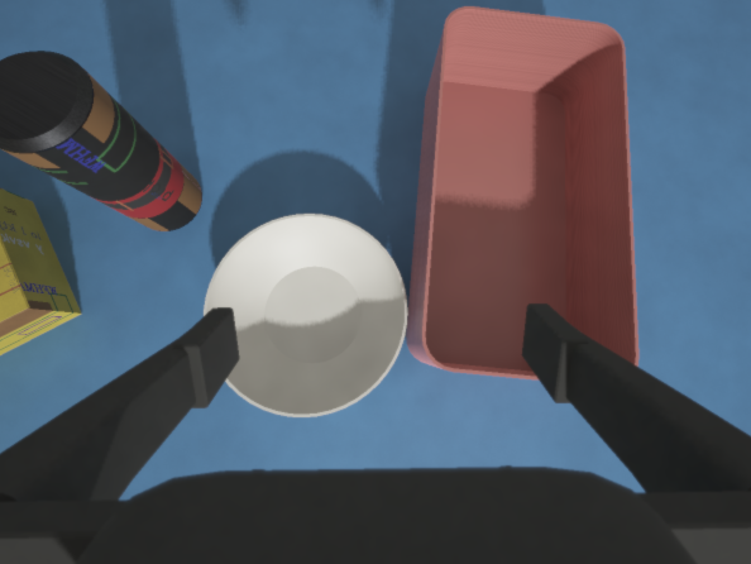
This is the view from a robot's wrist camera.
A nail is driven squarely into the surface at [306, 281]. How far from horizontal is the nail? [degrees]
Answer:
90°
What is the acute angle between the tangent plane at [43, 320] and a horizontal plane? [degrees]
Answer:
90°
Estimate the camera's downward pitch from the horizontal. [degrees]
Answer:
81°
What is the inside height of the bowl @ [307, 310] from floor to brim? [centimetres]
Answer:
3.4 centimetres
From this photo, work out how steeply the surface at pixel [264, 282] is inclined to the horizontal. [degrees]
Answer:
34°
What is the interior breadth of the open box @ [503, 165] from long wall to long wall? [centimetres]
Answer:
12.3 centimetres
